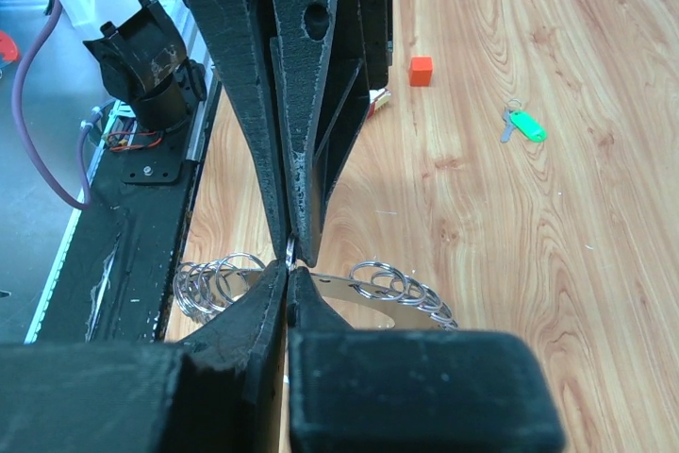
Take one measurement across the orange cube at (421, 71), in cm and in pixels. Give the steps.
Physical size ≈ 3.6 cm
Edge pixels: (421, 56), (421, 86)
Size in the image = 86 - 56 = 30 px
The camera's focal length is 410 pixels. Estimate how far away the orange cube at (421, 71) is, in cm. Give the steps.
Distance from the camera = focal length · physical size / size in the image = 410 · 3.6 / 30 = 49.2 cm
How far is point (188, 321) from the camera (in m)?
0.39
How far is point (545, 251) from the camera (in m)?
0.40
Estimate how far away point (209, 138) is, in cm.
50.8
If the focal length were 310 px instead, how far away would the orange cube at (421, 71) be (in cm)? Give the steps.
Distance from the camera = focal length · physical size / size in the image = 310 · 3.6 / 30 = 37.2 cm
